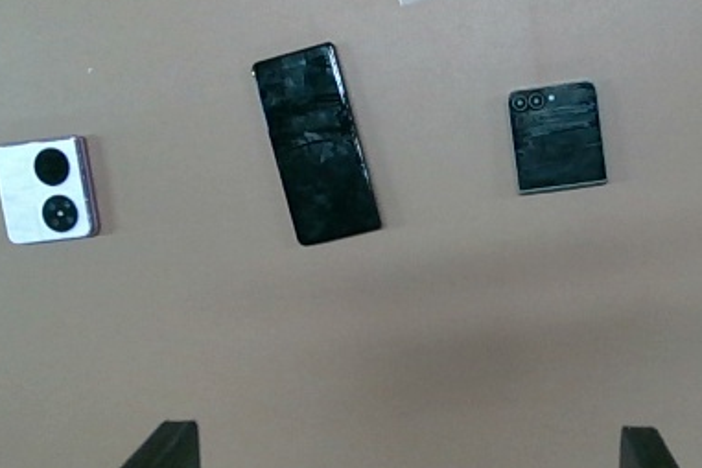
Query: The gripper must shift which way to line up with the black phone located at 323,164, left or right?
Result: Left
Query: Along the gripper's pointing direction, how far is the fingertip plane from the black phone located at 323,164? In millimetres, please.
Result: 424 mm
